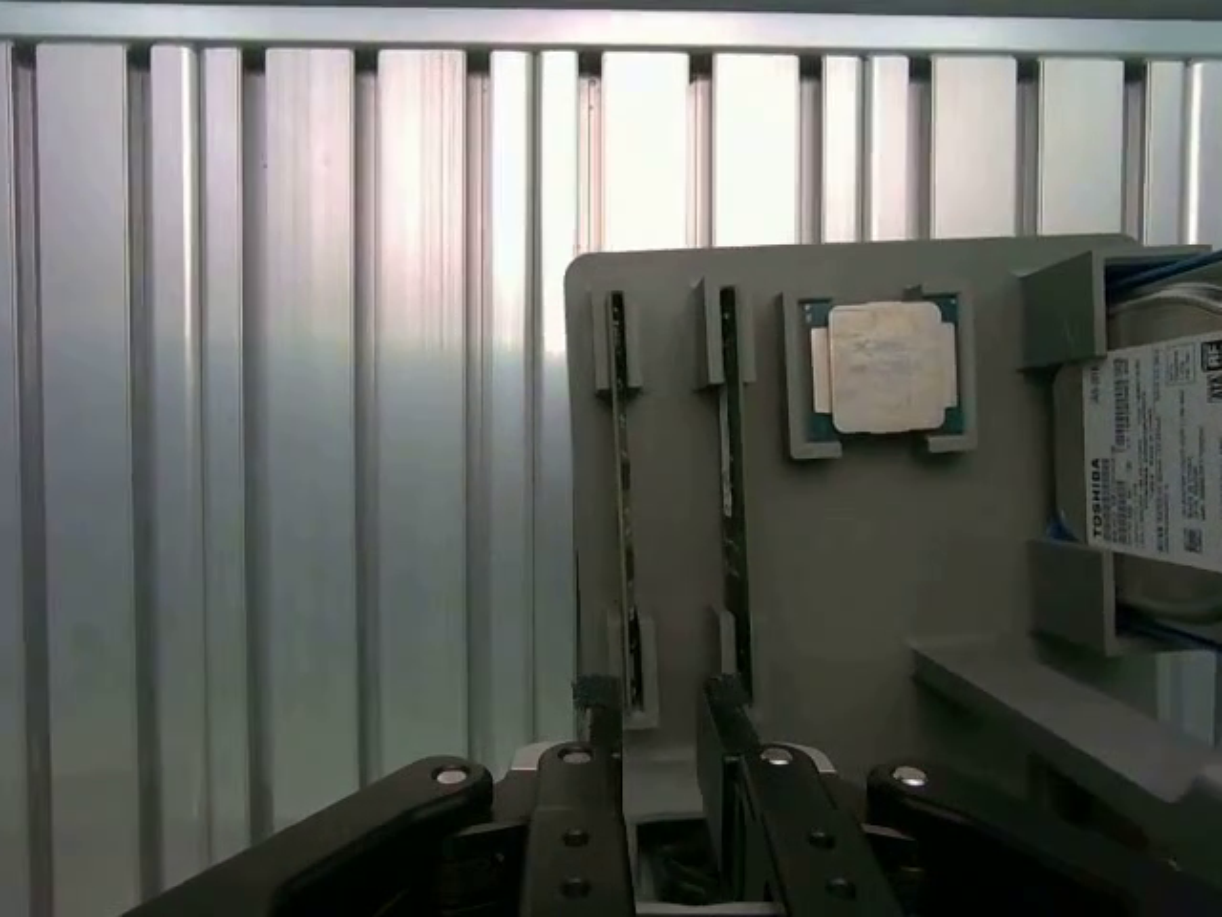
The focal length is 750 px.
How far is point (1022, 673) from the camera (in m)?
0.233
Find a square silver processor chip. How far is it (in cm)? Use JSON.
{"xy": [884, 367], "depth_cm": 25.0}
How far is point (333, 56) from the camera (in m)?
0.266
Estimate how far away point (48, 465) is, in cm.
26.5
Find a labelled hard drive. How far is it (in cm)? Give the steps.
Pixel: (1156, 459)
Edge pixels: (1137, 293), (1137, 610)
Apparent span = 610 - 293 = 317 px
Physical span ≈ 9.4 cm
Depth = focal length × physical span / apparent span = 750 × 9.4 / 317 = 22.2 cm
